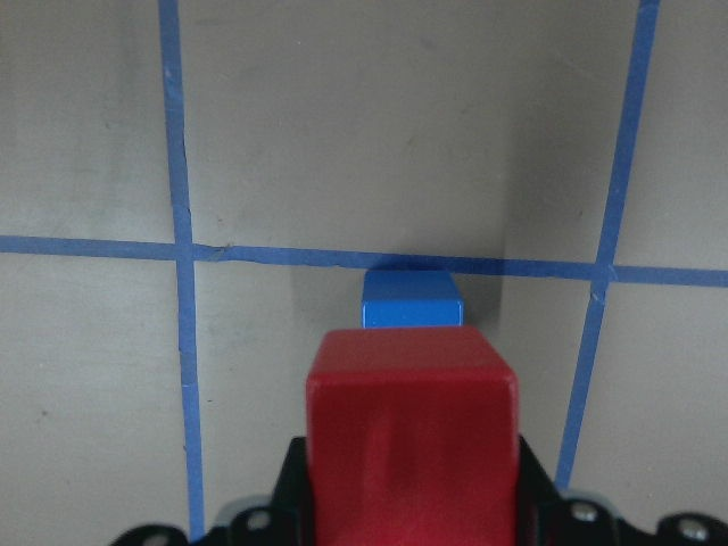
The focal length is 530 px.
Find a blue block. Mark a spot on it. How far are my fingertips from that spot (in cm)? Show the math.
Where the fingertips would meet: at (405, 463), depth ≈ 16.0 cm
Blue block: at (400, 298), depth ≈ 25.8 cm
Forward = object depth − fingertip depth = 25.8 − 16.0 = 9.8 cm
Right of the fingertips ≈ 0.5 cm
Down from the fingertips ≈ -4.5 cm
Distance = √(forward² + right² + down²) = √(9.8² + 0.5² + (-4.5)²) = 10.8 cm
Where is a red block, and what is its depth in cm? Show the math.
Location: (413, 415)
Edge pixels: (307, 436), (516, 436)
Size in the image = 516 − 307 = 209 px
True size ≈ 5.1 cm
Distance from the camera = focal length × true size / size in the image = 530 × 5.1 / 209 = 12.9 cm
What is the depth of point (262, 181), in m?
0.288
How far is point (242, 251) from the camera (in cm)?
30.0
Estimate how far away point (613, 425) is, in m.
0.331
